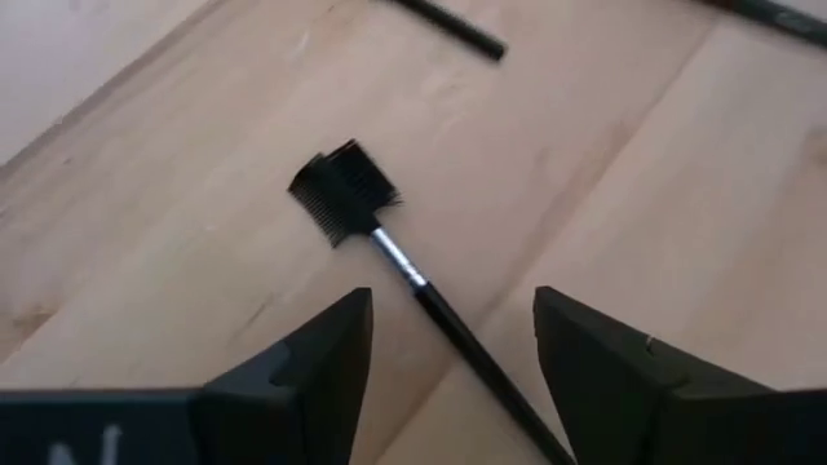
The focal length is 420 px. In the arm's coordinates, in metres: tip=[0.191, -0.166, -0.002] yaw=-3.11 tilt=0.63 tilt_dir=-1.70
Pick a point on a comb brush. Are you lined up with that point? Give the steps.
Comb brush: at (401, 257)
Going straight down, the gripper lands at: (447, 313)
Gap right in the image ≈ -0.013 m
Gap up in the image ≈ 0.016 m
Image right, in the arm's axes = (cos(yaw), sin(yaw)) = (cos(-3.11), sin(-3.11)) = (-1.000, -0.032)
Image up, in the arm's axes = (-sin(yaw), cos(yaw)) = (0.032, -1.000)
Move = gap right · image right + gap up · image up = -0.013 · (-1.000, -0.032) + 0.016 · (0.032, -1.000) = (0.014, -0.016) m
New position = tip + move = (0.191, -0.166) + (0.014, -0.016) = (0.205, -0.182) m
Length of the move = √(0.014² + (-0.016)²) = 0.021 m
Lined up (within 0.02 m)? 0.021 ≥ 0.02, so no
